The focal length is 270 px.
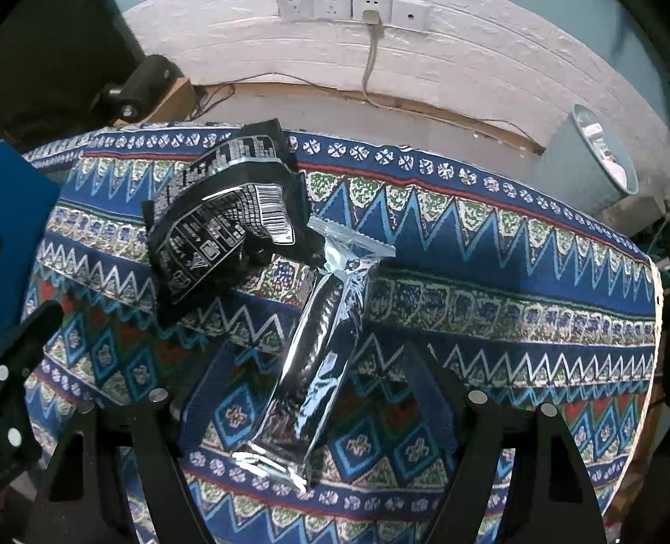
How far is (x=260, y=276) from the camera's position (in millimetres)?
151

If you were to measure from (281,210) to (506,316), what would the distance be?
0.461 ft

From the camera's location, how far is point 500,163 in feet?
1.98

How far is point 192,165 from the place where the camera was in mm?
124

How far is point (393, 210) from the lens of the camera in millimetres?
147

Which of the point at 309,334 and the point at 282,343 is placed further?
the point at 282,343

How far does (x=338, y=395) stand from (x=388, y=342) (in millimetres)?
40

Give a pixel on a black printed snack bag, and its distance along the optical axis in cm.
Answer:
(223,225), 12.5 cm

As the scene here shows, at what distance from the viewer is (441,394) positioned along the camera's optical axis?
75 millimetres

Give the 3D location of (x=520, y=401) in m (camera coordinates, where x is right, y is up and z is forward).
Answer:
(0.121, -0.082, 0.131)

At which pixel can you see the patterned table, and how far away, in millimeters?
(527, 269), 139 millimeters

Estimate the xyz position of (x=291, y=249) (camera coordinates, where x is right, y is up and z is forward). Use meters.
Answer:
(-0.020, 0.011, 0.125)

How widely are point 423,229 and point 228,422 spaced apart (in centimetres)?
15.8

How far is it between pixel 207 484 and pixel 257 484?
0.04 m

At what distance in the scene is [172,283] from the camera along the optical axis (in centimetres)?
12.3

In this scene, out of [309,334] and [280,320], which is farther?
[280,320]

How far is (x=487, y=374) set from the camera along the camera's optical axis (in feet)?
0.45

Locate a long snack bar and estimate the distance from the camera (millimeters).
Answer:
(318, 362), 119 millimeters

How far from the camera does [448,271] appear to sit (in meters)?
0.14
